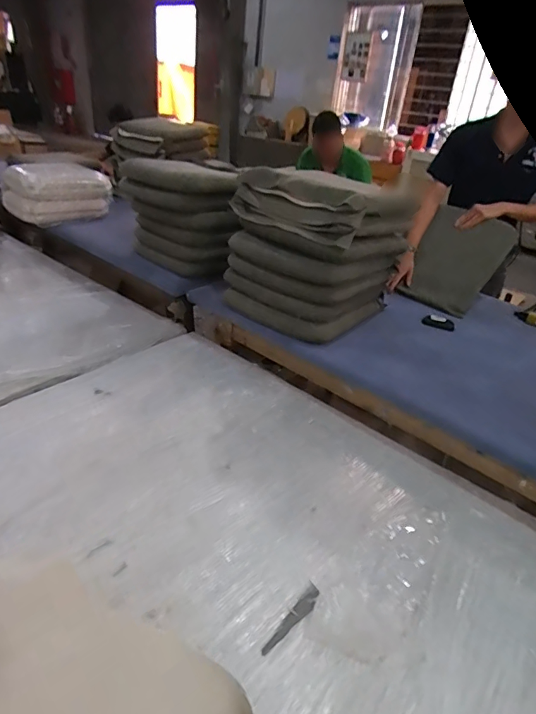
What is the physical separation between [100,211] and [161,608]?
2052 mm

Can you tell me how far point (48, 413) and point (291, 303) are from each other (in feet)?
2.501

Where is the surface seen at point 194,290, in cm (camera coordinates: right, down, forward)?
(-27.4, -24.8, 170.3)

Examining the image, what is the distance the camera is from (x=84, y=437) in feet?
3.825

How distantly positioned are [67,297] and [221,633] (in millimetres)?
1519

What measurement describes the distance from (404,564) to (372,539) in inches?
3.05

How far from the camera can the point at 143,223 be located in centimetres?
176.2

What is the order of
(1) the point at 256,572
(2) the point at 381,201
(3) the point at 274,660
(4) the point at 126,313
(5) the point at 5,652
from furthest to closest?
(4) the point at 126,313, (2) the point at 381,201, (1) the point at 256,572, (3) the point at 274,660, (5) the point at 5,652

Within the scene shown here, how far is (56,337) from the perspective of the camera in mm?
1624

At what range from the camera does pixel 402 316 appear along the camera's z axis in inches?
63.41

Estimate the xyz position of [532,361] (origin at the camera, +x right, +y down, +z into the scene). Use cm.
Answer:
(83.3, 1.3, 143.0)

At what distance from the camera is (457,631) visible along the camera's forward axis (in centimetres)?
82.4

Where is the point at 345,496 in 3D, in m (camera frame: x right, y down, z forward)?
(0.178, 0.323, 1.047)

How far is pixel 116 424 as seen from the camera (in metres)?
1.221

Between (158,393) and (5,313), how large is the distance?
0.803 m

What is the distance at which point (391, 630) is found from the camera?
79.6 centimetres

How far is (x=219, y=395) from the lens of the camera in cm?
134.3

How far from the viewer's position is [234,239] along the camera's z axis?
150.5cm

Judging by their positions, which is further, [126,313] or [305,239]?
[126,313]

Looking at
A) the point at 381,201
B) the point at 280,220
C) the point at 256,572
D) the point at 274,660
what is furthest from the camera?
the point at 280,220

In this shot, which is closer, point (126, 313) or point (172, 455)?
point (172, 455)

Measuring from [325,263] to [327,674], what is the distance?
97.4 centimetres

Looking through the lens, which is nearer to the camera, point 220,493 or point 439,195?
point 220,493
